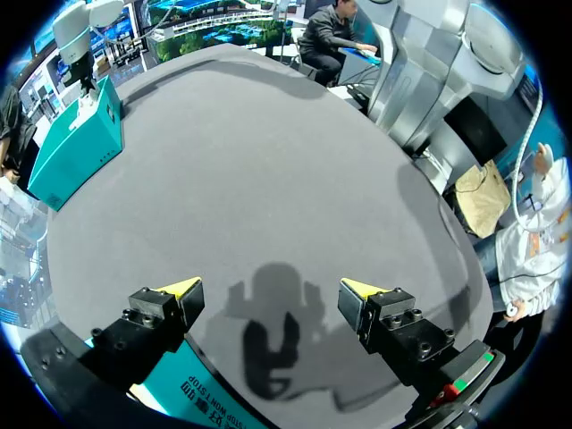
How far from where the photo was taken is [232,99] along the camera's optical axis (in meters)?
0.422

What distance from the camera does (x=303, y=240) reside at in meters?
0.287

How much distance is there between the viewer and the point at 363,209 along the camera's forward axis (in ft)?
1.046

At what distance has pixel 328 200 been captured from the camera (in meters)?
0.319

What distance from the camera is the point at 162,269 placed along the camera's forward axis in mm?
244

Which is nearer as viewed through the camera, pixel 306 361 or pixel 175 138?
pixel 306 361

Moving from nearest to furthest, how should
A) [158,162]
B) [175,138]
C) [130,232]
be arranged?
[130,232], [158,162], [175,138]

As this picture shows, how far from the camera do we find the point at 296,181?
32.9 cm

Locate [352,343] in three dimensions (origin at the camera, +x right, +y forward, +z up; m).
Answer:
(0.111, 0.224, -0.198)

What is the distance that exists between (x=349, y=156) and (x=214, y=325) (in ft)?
1.290

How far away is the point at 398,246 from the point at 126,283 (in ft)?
1.584

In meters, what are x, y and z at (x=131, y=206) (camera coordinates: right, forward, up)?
(-0.282, 0.278, 0.013)

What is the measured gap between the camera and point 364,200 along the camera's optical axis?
327 mm

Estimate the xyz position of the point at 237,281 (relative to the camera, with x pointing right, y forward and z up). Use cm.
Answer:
(-6.1, 25.2, -9.7)

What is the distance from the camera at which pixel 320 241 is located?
0.288 meters

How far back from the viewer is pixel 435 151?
0.760m

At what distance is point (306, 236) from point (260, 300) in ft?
0.390

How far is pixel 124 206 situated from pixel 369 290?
1.321 feet

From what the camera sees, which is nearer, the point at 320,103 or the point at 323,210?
the point at 323,210

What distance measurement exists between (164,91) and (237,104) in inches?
12.11

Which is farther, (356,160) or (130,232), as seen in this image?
(356,160)

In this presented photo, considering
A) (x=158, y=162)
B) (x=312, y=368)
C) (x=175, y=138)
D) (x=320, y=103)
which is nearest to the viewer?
(x=312, y=368)

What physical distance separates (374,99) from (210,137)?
30.21 inches
